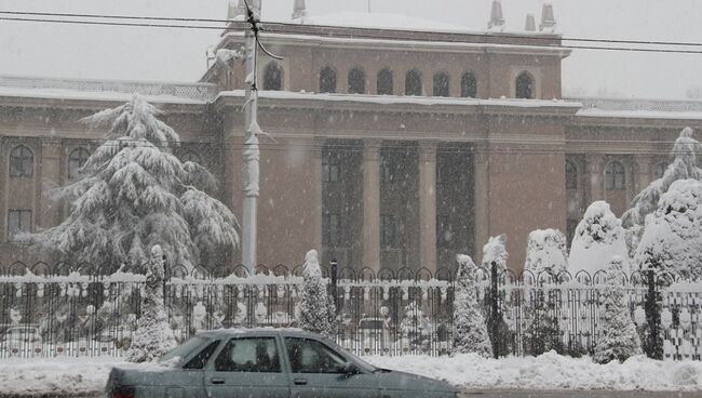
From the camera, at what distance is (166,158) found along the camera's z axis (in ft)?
118

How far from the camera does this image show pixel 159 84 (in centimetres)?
4934

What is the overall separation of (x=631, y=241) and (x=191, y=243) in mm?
19412

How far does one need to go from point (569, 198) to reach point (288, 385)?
4534cm

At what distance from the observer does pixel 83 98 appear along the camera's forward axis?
47188 millimetres

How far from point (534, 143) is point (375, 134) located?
8.30m

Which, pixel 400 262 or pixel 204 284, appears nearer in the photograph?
pixel 204 284

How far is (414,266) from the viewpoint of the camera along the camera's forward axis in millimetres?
50719

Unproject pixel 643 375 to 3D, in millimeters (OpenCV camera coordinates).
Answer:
(5400, 3264, 17625)

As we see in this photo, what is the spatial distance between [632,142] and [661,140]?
1.64 metres

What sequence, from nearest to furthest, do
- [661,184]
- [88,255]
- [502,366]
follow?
[502,366] < [88,255] < [661,184]

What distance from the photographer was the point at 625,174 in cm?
5453

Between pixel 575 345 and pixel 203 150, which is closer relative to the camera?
pixel 575 345

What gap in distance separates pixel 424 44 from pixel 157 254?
107 feet

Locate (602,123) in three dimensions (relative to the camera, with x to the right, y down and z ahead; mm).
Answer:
(13866, -4145, 52656)

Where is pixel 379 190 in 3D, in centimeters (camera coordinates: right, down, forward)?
(153, -43, 5081)

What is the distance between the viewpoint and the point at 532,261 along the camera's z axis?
2525cm

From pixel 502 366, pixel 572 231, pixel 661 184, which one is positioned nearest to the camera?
pixel 502 366

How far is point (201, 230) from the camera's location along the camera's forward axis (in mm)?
37812

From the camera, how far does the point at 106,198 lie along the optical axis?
35000 millimetres

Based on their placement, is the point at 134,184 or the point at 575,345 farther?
the point at 134,184

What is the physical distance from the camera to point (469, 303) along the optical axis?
19250 mm

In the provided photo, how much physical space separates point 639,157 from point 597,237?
31.1 m
